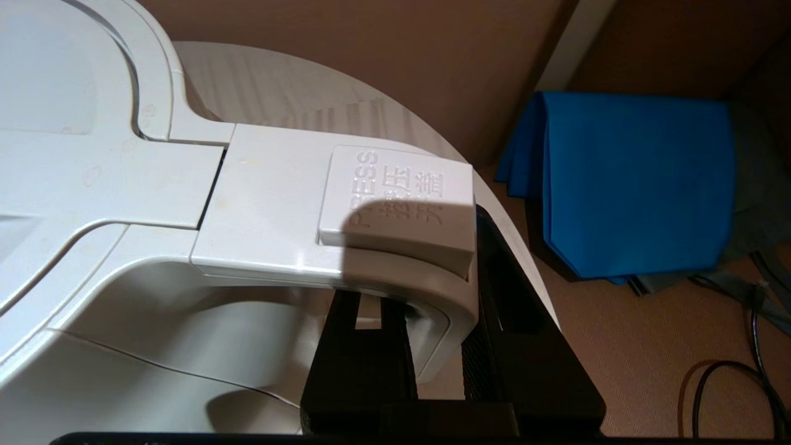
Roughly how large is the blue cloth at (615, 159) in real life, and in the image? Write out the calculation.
Real span: about 22.4 cm
Edges: (610, 277), (619, 95)
Span in pixels = sqrt((619 - 610)^2 + (277 - 95)^2) = 182 px
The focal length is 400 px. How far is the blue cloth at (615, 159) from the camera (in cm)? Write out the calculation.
Depth = focal length * real span / span in pixels = 400 * 22.4 / 182 = 49.2 cm
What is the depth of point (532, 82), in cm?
55.0
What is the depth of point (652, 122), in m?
0.485
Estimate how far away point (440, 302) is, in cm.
8.1
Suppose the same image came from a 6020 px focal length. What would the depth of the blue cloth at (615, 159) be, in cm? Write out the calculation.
Depth = focal length * real span / span in pixels = 6020 * 22.4 / 182 = 740.9 cm
